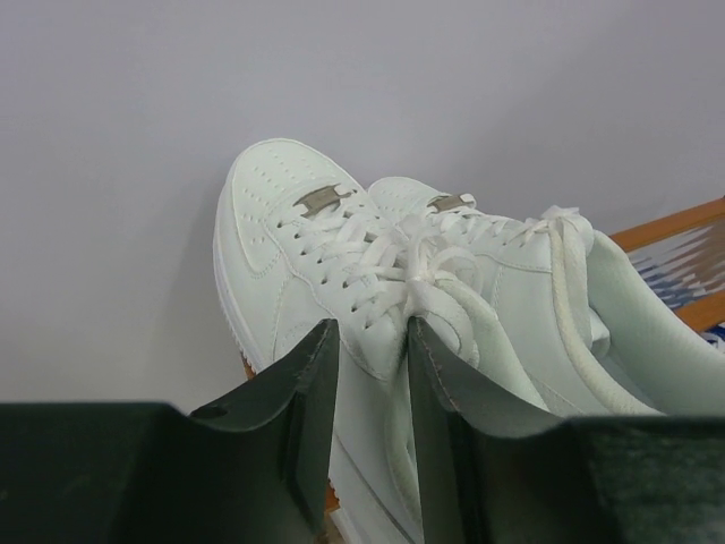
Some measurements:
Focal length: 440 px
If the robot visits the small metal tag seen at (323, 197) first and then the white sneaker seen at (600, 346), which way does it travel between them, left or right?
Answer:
right
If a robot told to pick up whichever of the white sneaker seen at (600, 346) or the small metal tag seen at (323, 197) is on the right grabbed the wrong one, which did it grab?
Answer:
the small metal tag
